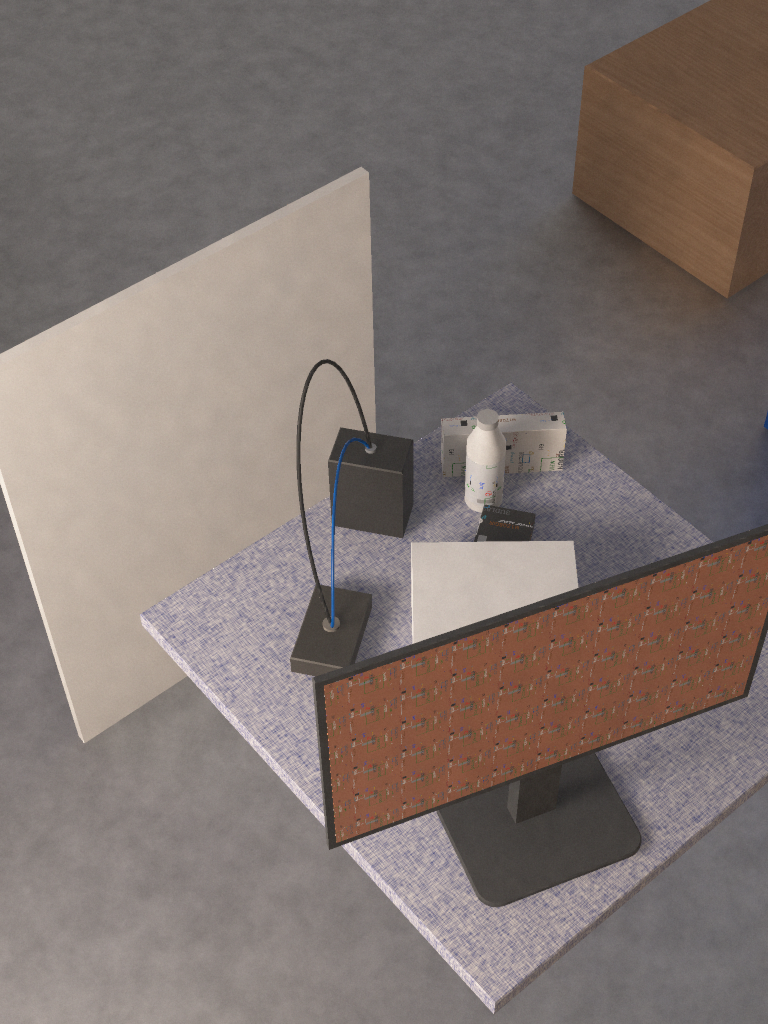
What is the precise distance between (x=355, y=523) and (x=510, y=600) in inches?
11.49

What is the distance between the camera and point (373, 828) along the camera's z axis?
5.700 feet

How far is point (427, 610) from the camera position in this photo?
2014 mm

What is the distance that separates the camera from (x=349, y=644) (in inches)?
80.41

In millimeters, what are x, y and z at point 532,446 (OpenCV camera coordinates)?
(217, -96, 2238)

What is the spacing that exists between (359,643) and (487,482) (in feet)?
1.002

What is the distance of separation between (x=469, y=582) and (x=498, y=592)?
4.2 centimetres

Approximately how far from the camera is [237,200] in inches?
154.99

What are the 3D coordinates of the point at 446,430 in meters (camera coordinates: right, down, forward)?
(0.090, -0.118, 2.215)

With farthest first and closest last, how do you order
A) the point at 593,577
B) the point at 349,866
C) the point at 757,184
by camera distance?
the point at 757,184, the point at 349,866, the point at 593,577

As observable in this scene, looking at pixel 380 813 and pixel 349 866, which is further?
pixel 349 866

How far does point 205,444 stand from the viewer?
258.8cm

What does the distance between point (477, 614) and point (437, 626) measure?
0.056 m

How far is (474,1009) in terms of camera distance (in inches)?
100.12

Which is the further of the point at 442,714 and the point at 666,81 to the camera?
the point at 666,81

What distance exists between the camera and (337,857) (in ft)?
8.946

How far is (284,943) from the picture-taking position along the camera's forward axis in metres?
2.623
